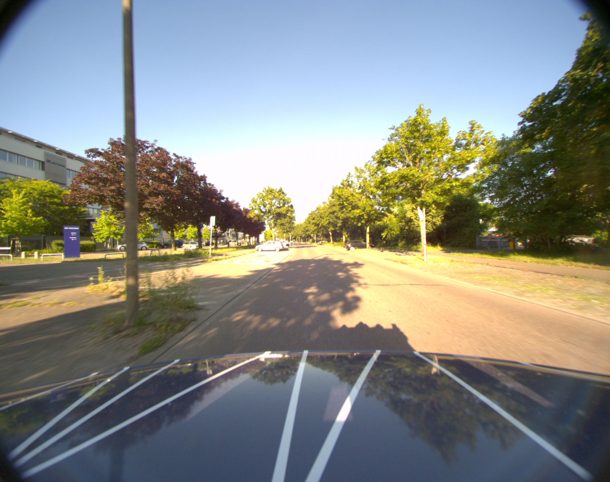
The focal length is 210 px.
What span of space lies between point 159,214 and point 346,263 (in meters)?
18.8

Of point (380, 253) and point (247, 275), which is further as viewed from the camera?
point (380, 253)

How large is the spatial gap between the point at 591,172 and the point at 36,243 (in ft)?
195

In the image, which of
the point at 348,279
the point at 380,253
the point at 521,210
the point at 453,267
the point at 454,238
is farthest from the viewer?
the point at 454,238

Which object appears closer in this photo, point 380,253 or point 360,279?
point 360,279

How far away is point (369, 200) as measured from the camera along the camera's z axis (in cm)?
2557

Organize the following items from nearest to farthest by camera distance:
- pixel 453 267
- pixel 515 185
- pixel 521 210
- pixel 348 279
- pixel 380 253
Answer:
pixel 348 279 → pixel 453 267 → pixel 521 210 → pixel 515 185 → pixel 380 253

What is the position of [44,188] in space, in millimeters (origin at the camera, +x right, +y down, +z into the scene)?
(-40867, -8492, 33403)

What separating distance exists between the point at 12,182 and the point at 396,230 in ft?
191

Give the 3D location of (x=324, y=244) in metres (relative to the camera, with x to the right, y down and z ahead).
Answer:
(5.03, 0.19, 59.94)

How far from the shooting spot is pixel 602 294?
6.14 m

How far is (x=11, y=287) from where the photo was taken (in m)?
7.17

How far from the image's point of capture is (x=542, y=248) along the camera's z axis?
47.4ft

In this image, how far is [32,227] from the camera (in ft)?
78.8

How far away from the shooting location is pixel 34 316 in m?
4.63

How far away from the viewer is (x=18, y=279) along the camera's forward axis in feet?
28.8

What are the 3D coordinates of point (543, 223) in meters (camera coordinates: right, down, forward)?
(15.23, -1.30, 13.78)

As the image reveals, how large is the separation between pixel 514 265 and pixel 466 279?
5941mm

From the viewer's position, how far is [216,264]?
47.5 ft

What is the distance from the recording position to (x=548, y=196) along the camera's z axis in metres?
13.7

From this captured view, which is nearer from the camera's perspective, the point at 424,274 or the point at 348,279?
the point at 348,279

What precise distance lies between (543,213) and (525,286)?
1074cm

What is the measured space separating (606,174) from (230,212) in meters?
39.5
